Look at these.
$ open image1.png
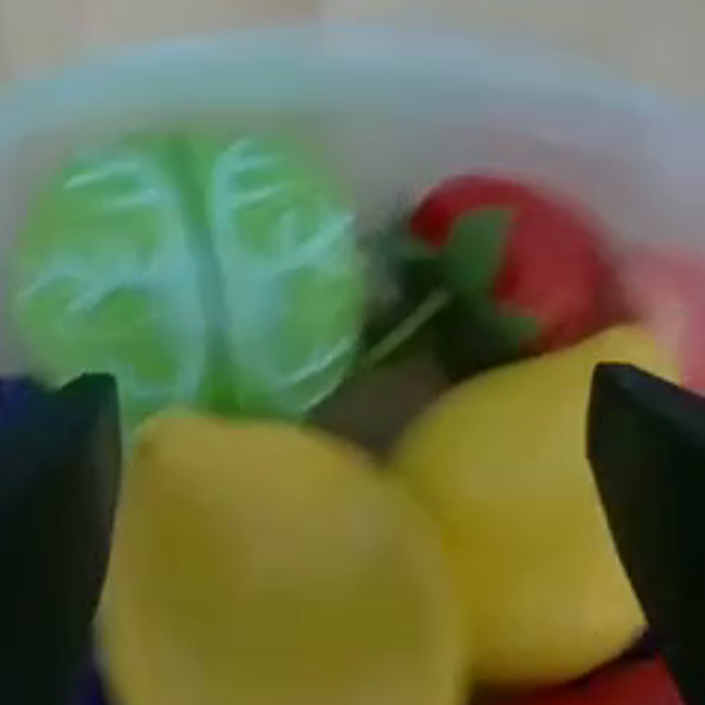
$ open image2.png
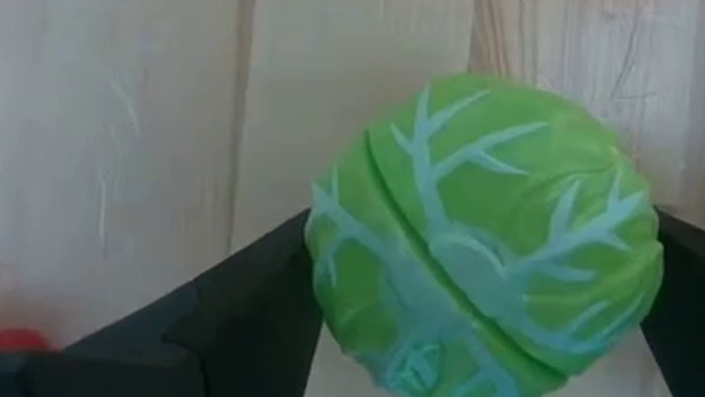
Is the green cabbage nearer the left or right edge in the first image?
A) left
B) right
A
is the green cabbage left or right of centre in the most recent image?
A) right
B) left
A
